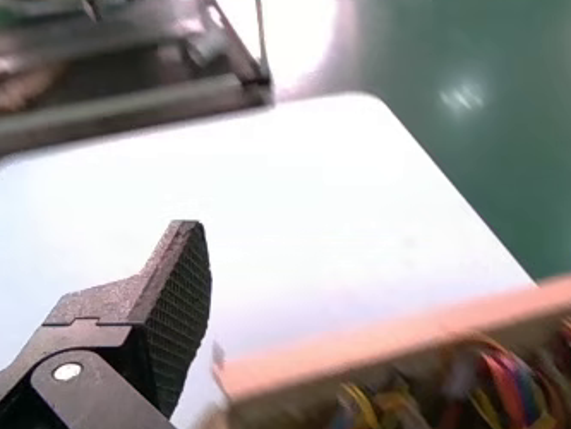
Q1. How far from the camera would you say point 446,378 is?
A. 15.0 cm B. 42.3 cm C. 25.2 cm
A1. B

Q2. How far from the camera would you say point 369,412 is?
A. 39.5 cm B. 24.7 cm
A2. A

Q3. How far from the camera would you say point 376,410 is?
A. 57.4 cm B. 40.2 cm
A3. B

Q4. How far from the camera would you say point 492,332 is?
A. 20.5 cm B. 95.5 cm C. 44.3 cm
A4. C

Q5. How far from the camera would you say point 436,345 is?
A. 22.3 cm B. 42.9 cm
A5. B

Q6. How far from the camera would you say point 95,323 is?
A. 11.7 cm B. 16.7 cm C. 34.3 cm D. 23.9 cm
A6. A

